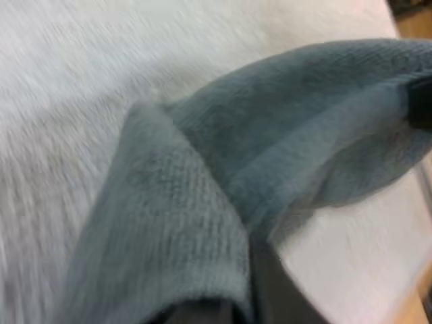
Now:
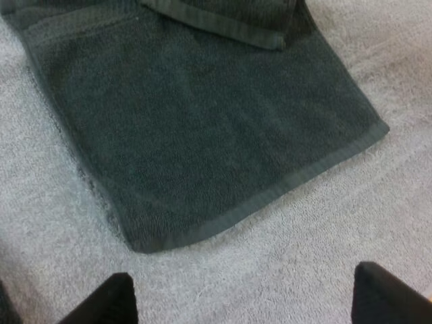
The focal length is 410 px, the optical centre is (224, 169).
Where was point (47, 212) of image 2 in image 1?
out of view
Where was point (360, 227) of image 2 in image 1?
out of view
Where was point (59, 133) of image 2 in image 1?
out of view
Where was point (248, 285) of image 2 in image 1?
out of view
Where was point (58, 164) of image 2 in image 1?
out of view
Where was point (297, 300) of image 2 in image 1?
out of view
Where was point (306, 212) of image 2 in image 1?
out of view
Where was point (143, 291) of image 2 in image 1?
out of view
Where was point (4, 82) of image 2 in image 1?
out of view
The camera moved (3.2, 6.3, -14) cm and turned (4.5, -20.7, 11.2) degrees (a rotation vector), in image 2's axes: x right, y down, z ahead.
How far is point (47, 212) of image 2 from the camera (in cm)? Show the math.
In image 1: out of view, so can't triangulate
Depth by eye ≈ 26.6 cm
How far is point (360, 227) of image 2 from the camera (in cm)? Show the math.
In image 1: out of view, so can't triangulate
Depth by eye ≈ 33.1 cm
